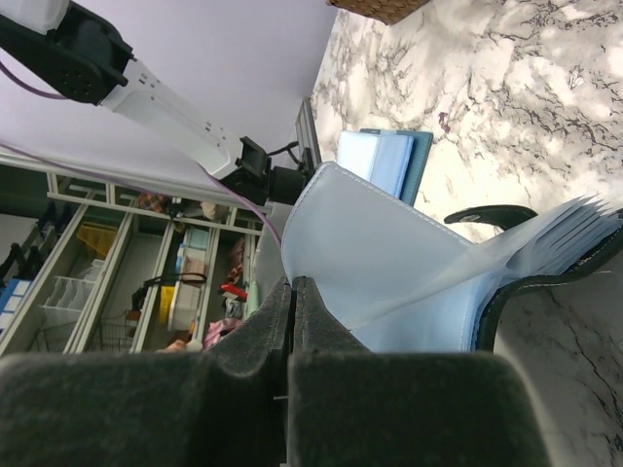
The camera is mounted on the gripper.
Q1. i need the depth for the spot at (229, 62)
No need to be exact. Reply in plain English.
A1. Approximately 795 mm.

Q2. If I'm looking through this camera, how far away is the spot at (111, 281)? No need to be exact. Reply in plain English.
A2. The camera is 2536 mm from the spot at (111, 281).

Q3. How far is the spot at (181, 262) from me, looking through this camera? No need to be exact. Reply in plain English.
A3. The spot at (181, 262) sits about 2701 mm away.

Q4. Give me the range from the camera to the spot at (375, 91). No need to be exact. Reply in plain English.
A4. About 442 mm from the camera.

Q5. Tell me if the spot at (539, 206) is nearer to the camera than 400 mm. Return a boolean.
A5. True

